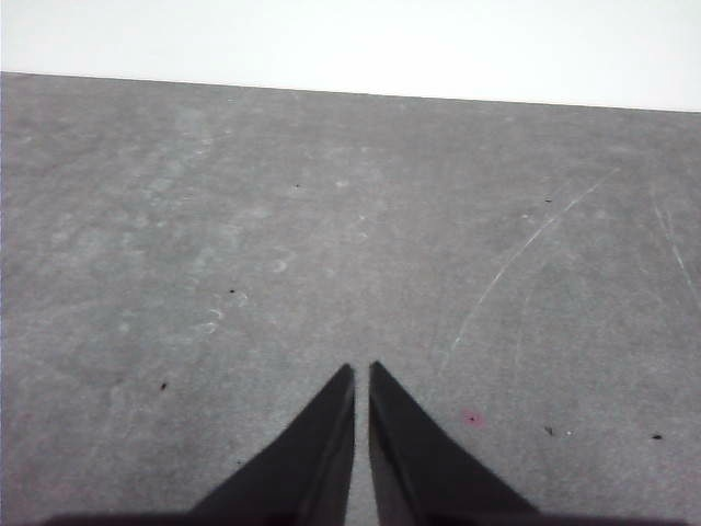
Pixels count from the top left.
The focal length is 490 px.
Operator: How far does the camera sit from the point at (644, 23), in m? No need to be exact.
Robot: 0.58 meters
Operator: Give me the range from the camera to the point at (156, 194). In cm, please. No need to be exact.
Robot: 42 centimeters
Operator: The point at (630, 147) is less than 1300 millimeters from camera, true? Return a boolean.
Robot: True
